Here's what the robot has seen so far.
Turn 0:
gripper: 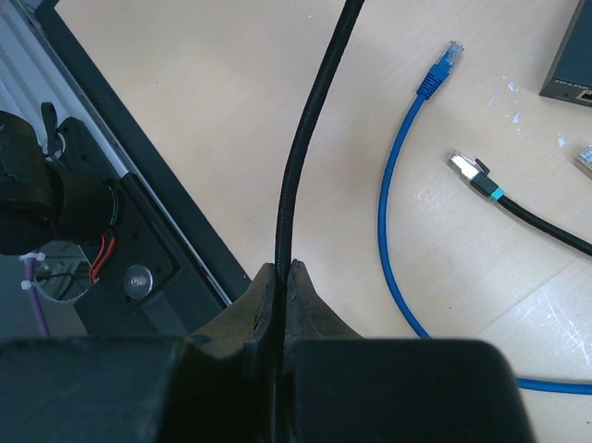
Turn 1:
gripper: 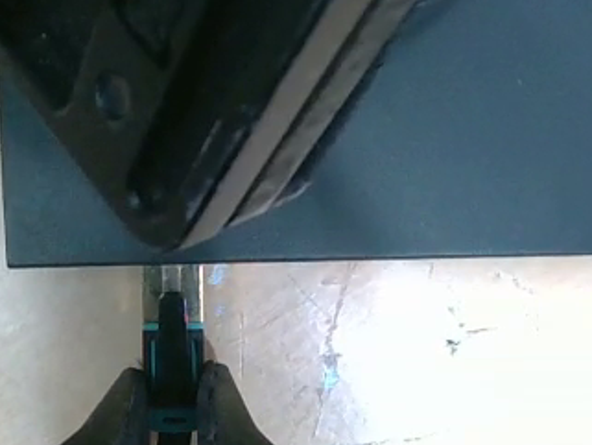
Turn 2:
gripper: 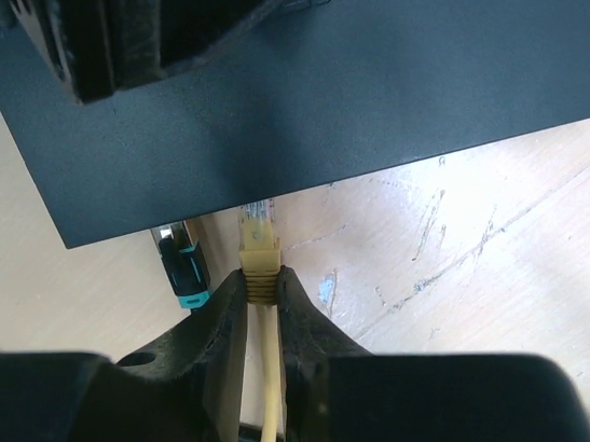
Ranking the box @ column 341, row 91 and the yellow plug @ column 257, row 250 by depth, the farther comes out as the yellow plug.
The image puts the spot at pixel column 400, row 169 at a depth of 14.3cm.
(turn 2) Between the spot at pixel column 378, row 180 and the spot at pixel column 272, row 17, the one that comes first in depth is the spot at pixel column 272, row 17.
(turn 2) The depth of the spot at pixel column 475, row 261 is 15.5cm.
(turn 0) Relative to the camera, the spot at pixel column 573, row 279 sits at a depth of 23.1cm.
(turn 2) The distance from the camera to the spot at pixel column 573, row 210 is 14.9cm.
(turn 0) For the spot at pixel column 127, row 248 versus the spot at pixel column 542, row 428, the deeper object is the spot at pixel column 127, row 248.
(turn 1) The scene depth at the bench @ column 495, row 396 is 15.5cm.
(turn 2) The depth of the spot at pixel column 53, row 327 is 16.0cm.
